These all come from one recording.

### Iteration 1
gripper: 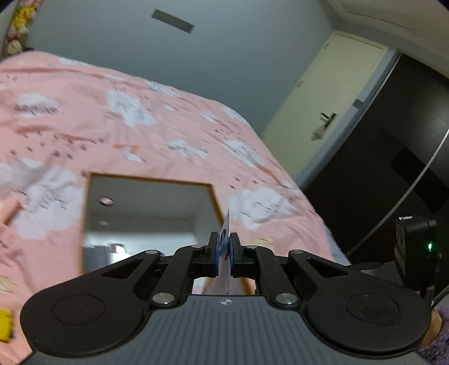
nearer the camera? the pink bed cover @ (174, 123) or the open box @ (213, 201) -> The open box is closest.
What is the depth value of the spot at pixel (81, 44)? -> I'd say 120.0 cm.
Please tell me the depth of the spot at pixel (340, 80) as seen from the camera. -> Somewhere near 184.8 cm.
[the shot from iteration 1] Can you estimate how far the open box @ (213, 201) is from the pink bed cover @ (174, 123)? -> Somewhere around 60.5 cm.

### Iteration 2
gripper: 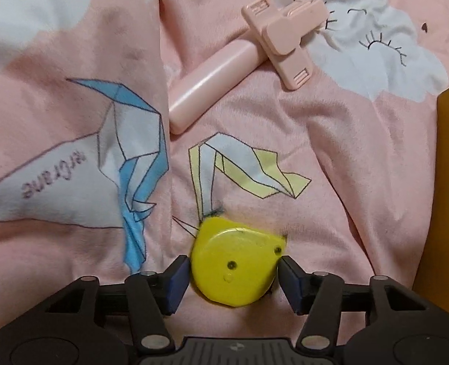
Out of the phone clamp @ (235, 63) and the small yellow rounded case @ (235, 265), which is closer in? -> Going with the small yellow rounded case.
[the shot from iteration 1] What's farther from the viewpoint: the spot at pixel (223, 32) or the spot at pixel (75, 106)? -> Looks like the spot at pixel (223, 32).
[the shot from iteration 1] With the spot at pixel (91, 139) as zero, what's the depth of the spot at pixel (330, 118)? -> The spot at pixel (330, 118) sits 148.1 cm further back.
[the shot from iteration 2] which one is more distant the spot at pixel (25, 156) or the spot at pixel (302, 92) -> The spot at pixel (302, 92) sits farther back.
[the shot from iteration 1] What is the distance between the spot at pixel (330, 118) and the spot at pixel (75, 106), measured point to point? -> Roughly 218.5 cm in a straight line.
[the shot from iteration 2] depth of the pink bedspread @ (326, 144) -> It's about 19.1 cm away.
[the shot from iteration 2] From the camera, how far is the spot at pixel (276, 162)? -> That's 18.4 cm.
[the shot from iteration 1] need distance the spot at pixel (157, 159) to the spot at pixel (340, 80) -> It comes to 226.1 cm.
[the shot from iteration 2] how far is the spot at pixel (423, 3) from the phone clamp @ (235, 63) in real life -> About 30.9 cm, straight-line.
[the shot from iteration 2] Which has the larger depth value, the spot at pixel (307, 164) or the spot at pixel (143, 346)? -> Farther: the spot at pixel (307, 164)
